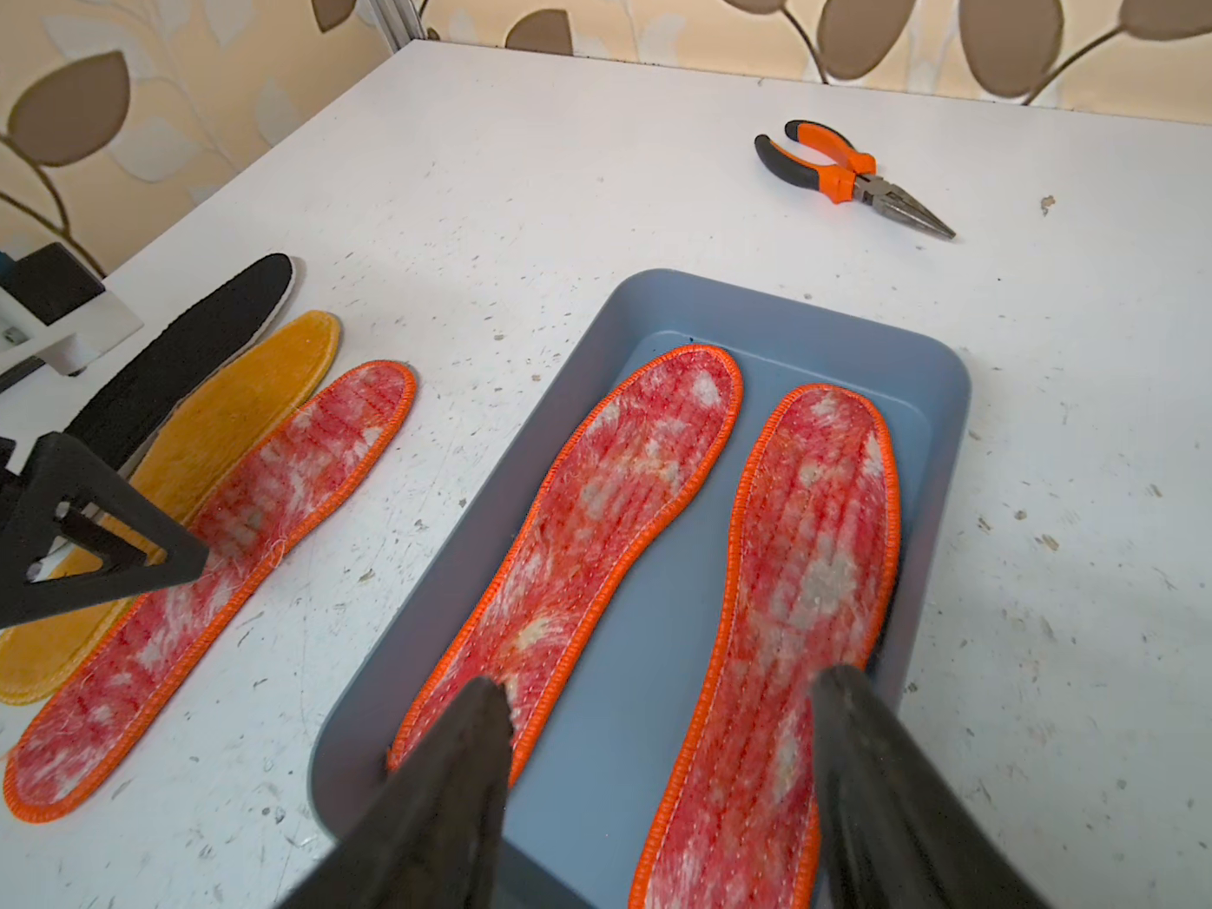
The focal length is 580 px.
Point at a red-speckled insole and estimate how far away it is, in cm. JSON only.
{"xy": [629, 472], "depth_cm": 29.5}
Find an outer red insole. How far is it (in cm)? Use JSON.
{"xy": [311, 462], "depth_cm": 33.7}
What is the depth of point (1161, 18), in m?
0.387
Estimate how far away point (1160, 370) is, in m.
0.299
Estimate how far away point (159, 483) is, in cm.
34.9
